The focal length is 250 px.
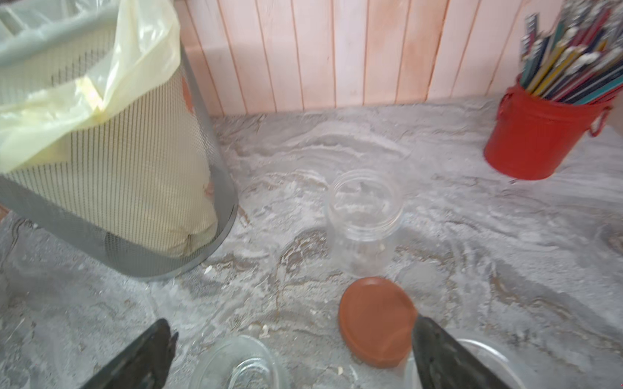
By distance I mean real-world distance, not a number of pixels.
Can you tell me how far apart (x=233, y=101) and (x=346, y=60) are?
0.287 m

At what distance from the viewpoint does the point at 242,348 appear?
0.947ft

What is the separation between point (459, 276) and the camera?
1.035 ft

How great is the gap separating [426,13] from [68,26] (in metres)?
0.527

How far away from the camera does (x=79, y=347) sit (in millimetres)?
306

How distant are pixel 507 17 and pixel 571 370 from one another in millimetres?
500

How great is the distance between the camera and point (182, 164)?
27.3 cm

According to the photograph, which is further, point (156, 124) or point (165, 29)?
point (156, 124)

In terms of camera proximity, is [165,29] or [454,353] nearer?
[454,353]

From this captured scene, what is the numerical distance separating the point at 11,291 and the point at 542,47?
32.15 inches

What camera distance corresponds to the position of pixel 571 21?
0.299 metres

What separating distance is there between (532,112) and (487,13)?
9.23 inches

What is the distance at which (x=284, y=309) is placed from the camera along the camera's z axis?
1.020ft

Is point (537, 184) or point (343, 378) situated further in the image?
point (537, 184)

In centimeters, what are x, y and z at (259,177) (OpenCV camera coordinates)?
(-10.1, -3.1, 46.7)

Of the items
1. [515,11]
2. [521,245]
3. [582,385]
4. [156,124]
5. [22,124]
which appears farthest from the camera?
[515,11]

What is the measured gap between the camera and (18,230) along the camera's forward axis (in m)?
0.453

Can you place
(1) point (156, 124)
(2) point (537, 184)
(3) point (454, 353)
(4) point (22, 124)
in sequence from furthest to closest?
(2) point (537, 184), (1) point (156, 124), (4) point (22, 124), (3) point (454, 353)

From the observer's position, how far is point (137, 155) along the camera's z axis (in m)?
0.214

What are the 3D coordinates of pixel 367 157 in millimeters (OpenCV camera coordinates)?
(101, -64, 464)

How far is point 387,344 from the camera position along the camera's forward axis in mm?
263

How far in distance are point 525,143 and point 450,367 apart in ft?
1.298

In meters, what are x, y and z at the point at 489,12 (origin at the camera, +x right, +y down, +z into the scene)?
(0.312, -0.299, 0.457)
